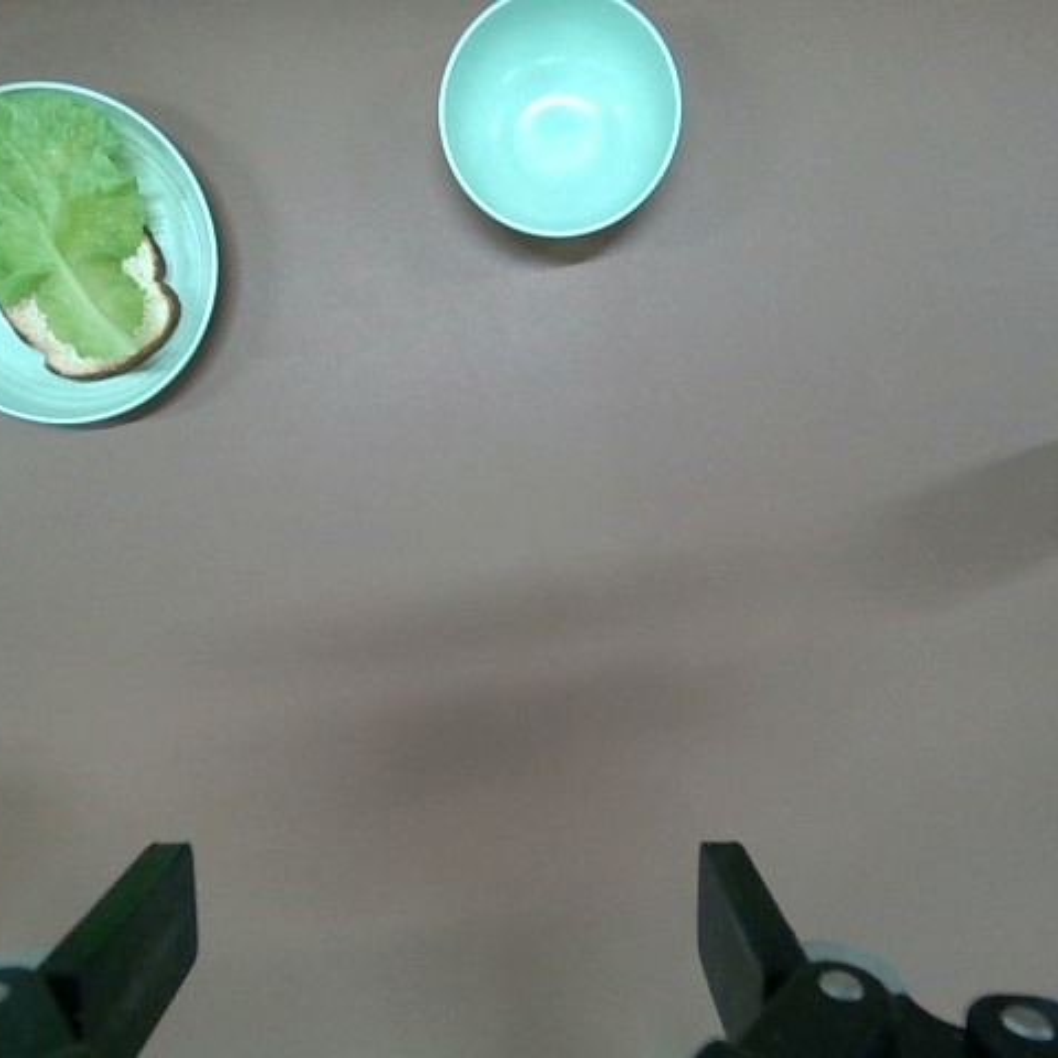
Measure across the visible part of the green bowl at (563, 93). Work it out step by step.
True span: about 13.7 cm
Edge pixels: (439, 119), (679, 119)
Span in pixels = 679 - 439 = 240 px
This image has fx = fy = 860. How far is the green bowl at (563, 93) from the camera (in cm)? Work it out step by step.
Depth = focal length * true span / span in pixels = 860 * 13.7 / 240 = 49.1 cm
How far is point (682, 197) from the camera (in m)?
0.53
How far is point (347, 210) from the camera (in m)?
0.54
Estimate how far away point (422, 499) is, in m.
0.56
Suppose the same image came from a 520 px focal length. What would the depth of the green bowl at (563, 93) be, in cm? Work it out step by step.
Depth = focal length * true span / span in pixels = 520 * 13.7 / 240 = 29.7 cm
